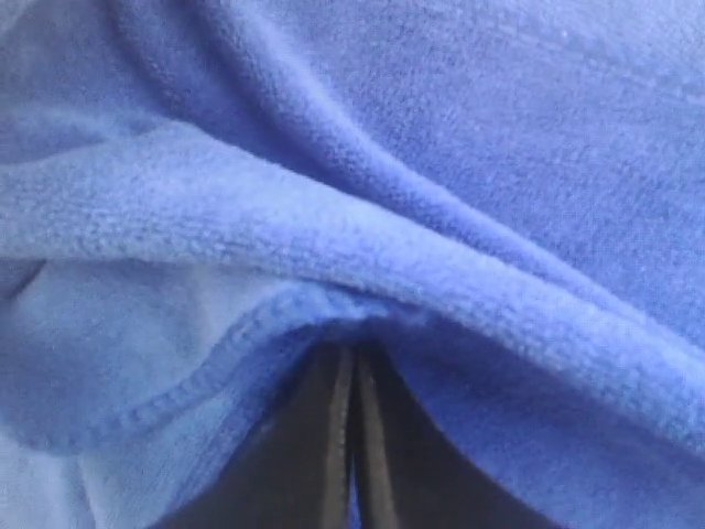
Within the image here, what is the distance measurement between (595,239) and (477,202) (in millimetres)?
24

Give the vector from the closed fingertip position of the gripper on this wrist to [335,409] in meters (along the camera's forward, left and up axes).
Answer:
(-0.033, 0.002, 0.005)

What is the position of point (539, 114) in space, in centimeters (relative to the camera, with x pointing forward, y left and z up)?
(11.1, -3.8, 2.6)

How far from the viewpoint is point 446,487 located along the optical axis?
6.7 cm

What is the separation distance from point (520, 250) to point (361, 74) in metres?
0.049

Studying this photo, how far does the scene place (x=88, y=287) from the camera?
11.8 cm

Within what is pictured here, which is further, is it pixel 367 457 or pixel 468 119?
pixel 468 119

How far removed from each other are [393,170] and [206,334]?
0.166ft

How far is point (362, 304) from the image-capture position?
106mm

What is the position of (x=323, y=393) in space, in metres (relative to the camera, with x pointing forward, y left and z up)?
(0.092, 0.005, -0.026)

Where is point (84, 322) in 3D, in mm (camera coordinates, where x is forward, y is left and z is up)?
(117, 57, -17)

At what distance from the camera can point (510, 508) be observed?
6.3cm

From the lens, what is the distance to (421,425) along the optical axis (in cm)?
8.3

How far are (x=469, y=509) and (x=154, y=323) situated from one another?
3.04 inches

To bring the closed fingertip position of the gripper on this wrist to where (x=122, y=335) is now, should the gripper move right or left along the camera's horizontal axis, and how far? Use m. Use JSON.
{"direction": "left", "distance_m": 0.048}

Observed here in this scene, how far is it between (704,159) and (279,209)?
0.083m

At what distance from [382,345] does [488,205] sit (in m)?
0.036

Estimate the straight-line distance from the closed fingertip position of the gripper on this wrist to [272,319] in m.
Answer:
0.028

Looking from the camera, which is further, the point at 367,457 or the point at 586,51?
the point at 586,51

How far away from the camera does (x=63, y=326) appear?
11.8cm

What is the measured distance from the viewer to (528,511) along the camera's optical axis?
2.46 inches

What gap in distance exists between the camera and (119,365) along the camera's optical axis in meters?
0.115

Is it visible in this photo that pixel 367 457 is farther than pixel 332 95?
No

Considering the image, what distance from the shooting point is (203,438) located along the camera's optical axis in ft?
0.370
